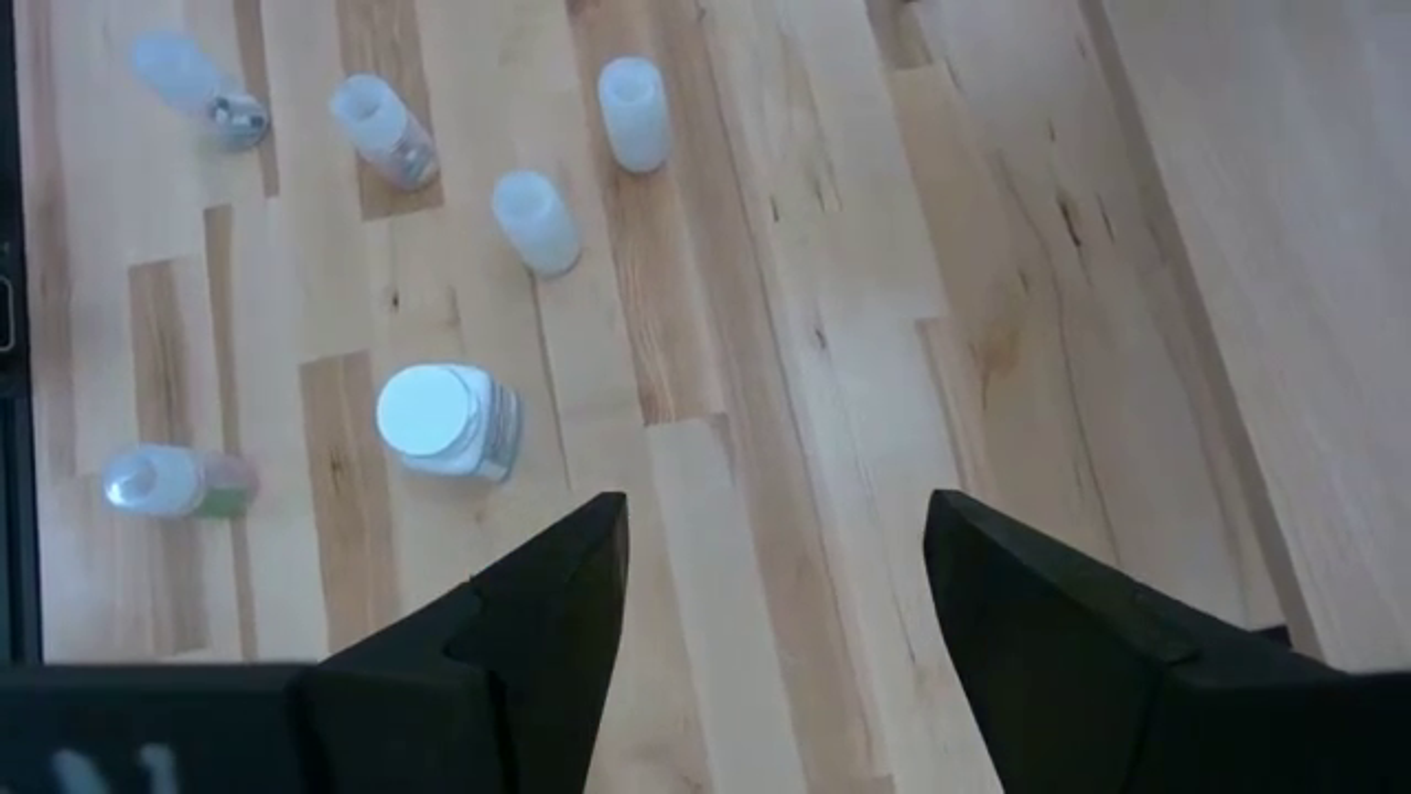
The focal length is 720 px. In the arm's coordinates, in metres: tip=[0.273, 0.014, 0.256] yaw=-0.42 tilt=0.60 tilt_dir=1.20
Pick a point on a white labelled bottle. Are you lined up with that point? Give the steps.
White labelled bottle: at (389, 135)
Where the gripper would land, going straight down: (750, 561)
Gap right in the image ≈ -0.180 m
Gap up in the image ≈ 0.203 m
Image right, in the arm's axes = (cos(yaw), sin(yaw)) = (cos(-0.42), sin(-0.42)) = (0.913, -0.408)
Image up, in the arm's axes = (-sin(yaw), cos(yaw)) = (0.408, 0.913)
Move = gap right × image right + gap up × image up = -0.180 × (0.913, -0.408) + 0.203 × (0.408, 0.913) = (-0.082, 0.259) m
Goal = tip + move = (0.273, 0.014) + (-0.082, 0.259) = (0.191, 0.273) m
Distance to move = √((-0.082)² + 0.259²) = 0.272 m
Lined up (within 0.02 m)? 0.272 ≥ 0.02, so no
